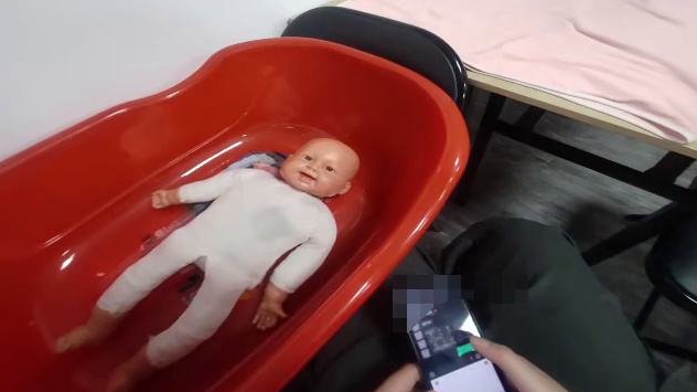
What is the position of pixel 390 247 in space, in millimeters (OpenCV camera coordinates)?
(43, 65, 398)

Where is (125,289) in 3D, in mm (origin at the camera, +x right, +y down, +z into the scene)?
(-302, 158, 531)

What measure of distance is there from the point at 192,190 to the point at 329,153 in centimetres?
25.2

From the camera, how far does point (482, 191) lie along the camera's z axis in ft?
3.73

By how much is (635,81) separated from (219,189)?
0.62 m

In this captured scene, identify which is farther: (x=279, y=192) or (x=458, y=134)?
(x=279, y=192)

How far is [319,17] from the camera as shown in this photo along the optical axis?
537 mm

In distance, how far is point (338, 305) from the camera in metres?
0.38

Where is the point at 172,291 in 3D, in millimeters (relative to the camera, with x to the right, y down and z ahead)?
(-252, 171, 564)

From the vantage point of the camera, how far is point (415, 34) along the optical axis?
0.46 meters

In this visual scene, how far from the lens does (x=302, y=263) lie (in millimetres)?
541

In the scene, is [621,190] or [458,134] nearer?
[458,134]

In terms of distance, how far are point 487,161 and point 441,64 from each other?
817mm

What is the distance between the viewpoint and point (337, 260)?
0.55 meters

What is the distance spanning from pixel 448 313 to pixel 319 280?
0.18 meters

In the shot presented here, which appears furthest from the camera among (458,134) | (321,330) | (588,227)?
(588,227)

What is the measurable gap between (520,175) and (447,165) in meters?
0.87

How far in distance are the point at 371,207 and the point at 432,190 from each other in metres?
0.17

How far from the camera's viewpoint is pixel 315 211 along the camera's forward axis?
1.807 ft

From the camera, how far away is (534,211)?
3.686ft

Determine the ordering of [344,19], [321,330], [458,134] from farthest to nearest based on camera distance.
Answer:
[344,19] > [458,134] > [321,330]

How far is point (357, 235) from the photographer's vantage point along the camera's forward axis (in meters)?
0.57
